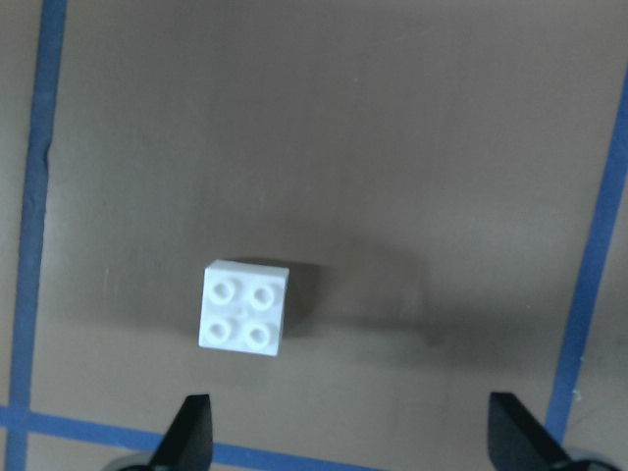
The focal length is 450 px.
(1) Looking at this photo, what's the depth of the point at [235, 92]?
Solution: 7.4 inches
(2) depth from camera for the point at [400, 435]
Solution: 8.0 inches
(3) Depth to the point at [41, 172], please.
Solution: 7.7 inches
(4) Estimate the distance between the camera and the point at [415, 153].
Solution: 7.5 inches
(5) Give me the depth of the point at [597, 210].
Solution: 7.5 inches
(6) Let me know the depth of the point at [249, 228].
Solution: 7.7 inches
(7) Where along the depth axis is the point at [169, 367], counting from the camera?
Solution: 8.0 inches
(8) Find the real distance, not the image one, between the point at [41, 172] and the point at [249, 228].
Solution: 3.6 inches
